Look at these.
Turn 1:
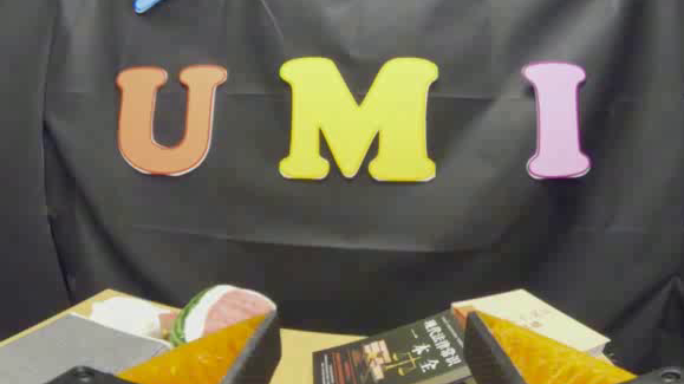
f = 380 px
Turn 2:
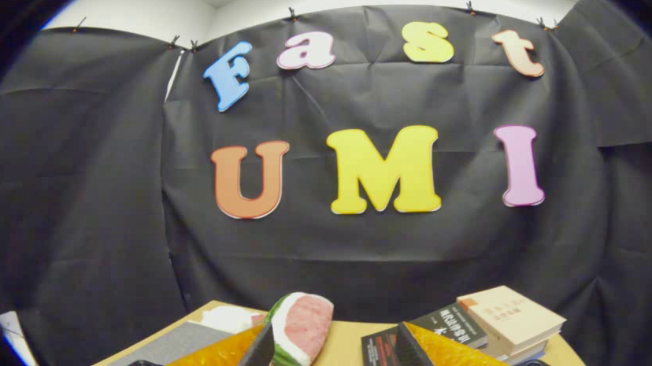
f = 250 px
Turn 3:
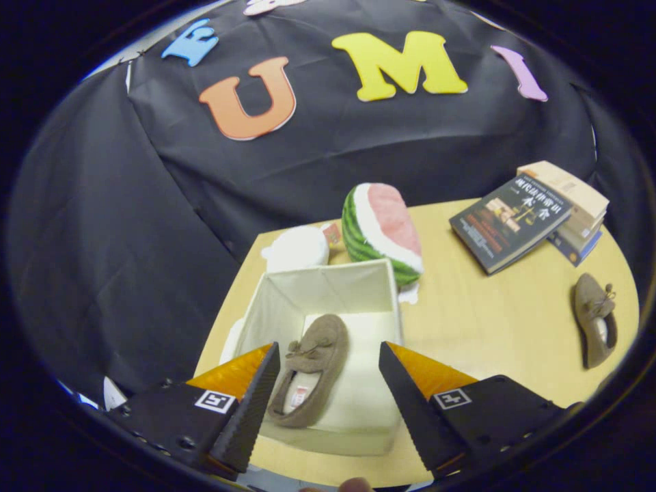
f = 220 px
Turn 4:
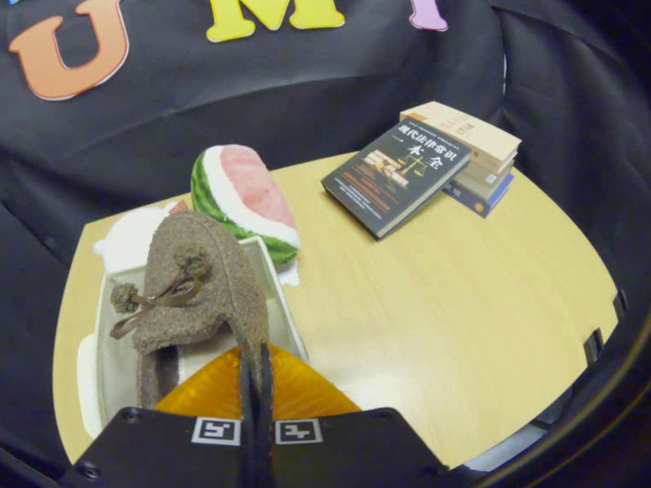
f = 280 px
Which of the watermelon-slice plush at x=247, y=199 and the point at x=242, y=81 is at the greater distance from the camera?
The point at x=242, y=81
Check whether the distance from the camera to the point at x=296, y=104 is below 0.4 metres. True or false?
False
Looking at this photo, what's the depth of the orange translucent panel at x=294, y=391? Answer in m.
0.097 metres
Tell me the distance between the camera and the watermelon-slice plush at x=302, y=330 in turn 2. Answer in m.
0.467 metres
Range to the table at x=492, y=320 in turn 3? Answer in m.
0.279 metres
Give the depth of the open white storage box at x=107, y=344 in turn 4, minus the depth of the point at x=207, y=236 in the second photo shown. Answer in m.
-0.743 metres
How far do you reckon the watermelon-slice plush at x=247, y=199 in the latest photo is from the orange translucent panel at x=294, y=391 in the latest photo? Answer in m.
0.339 metres
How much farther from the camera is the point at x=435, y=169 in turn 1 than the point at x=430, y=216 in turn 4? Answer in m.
0.298 metres
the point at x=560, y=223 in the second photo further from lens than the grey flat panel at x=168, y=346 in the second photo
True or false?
True
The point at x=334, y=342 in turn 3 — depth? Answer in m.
0.313 metres
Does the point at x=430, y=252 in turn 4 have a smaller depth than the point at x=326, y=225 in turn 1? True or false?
True
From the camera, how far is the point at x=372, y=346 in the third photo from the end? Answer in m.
0.457 metres
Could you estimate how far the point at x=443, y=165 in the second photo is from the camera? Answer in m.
0.750 metres
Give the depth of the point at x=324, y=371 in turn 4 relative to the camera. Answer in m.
0.325 metres
